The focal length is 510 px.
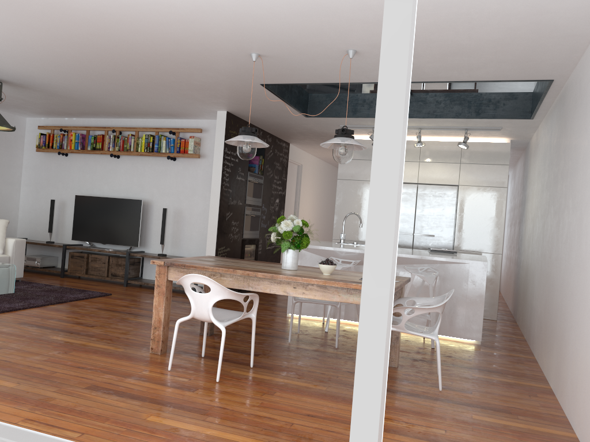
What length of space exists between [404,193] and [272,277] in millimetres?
4234

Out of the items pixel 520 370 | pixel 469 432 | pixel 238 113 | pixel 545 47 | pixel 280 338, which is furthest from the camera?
pixel 238 113

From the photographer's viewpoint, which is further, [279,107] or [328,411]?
[279,107]

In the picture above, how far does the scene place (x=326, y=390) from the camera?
346 centimetres

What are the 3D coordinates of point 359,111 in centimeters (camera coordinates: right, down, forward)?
(82, -137, 643)

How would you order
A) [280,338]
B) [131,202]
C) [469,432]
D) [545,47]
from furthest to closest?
[131,202] > [280,338] > [545,47] > [469,432]

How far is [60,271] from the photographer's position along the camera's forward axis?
7770 mm

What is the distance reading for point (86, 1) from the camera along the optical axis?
3480 millimetres

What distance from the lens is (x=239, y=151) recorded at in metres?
4.24

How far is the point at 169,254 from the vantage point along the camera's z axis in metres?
7.56

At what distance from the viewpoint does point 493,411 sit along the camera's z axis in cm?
330

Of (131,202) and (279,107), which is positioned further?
(131,202)

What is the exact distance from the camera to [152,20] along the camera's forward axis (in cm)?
373

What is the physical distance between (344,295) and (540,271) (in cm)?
255

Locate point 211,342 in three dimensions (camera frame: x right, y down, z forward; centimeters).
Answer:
(-73, 107, 451)

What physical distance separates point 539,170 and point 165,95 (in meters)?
4.41

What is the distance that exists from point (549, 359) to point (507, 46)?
8.15ft

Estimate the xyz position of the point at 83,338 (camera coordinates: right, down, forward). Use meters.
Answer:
(-1.79, 0.99, 4.31)

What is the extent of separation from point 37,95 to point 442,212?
571cm

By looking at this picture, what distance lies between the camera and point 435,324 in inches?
154

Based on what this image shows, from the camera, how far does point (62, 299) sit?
587 cm

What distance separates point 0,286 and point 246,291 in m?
3.25

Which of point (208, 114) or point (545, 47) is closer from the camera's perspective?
point (545, 47)
